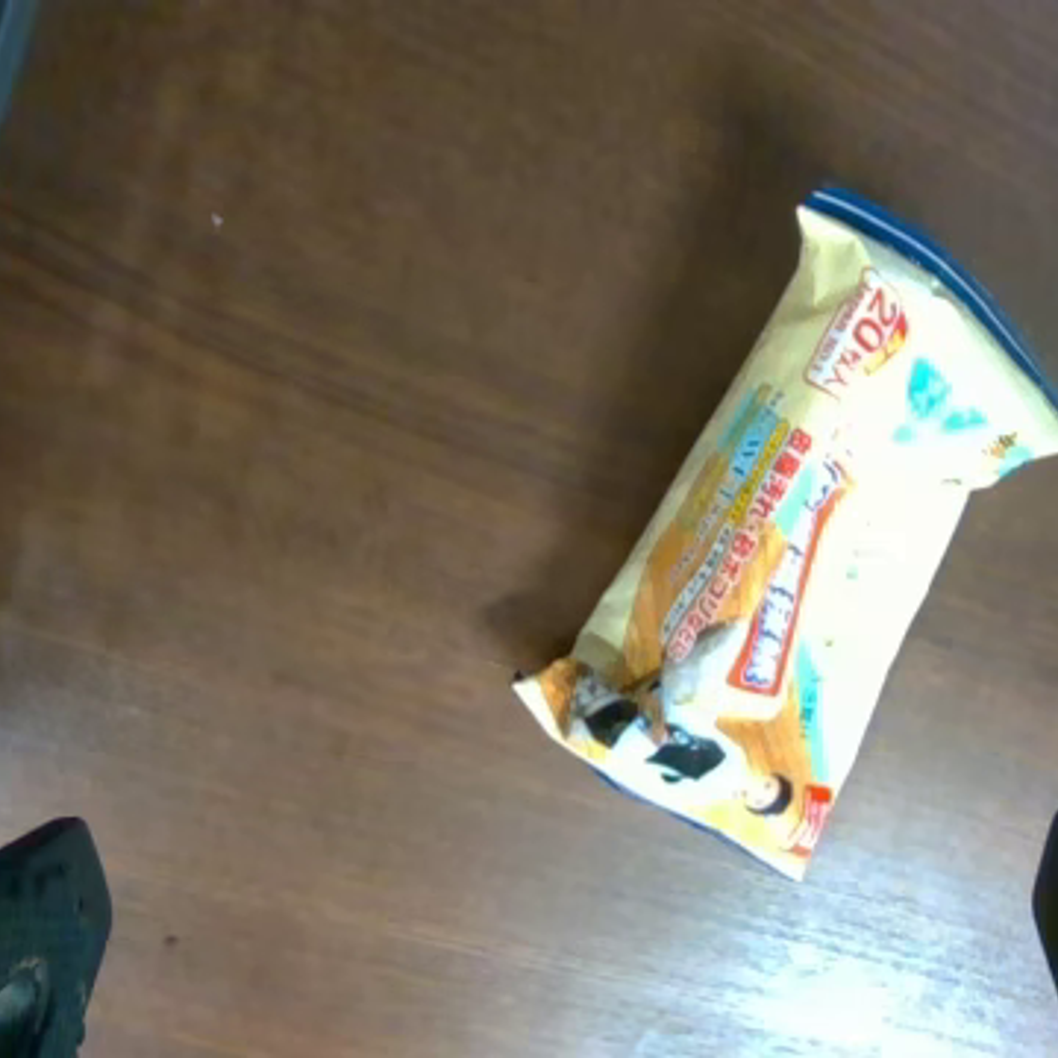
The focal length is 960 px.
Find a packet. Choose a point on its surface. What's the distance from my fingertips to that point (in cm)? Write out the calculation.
Where the fingertips would meet: at (570, 868), depth ≈ 9.5 cm
Packet: at (709, 692), depth ≈ 29.5 cm
Forward = object depth - fingertip depth = 29.5 - 9.5 = 20.0 cm
Right of the fingertips ≈ 4.1 cm
Down from the fingertips ≈ 1.6 cm
Total distance = √(forward² + right² + down²) = √(20.0² + 4.1² + 1.6²) = 20.5 cm
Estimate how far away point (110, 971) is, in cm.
33.6
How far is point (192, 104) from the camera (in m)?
0.30
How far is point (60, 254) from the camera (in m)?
0.30
